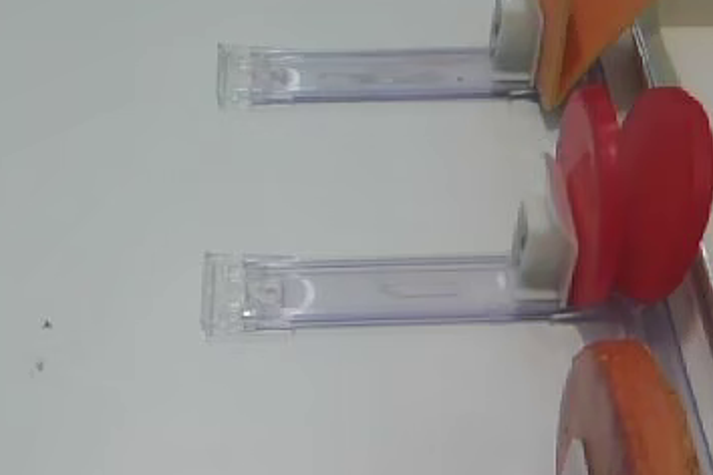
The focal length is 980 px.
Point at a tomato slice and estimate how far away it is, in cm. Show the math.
Position in the image: (667, 143)
Endpoints: (664, 297), (667, 88)
Apparent span = √((667 - 664)² + (297 - 88)²) = 209 px
Real span ≈ 7.6 cm
Depth = focal length × real span / apparent span = 980 × 7.6 / 209 = 35.6 cm
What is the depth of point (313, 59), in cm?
49.4
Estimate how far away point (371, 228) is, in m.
0.428
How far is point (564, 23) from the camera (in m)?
0.443
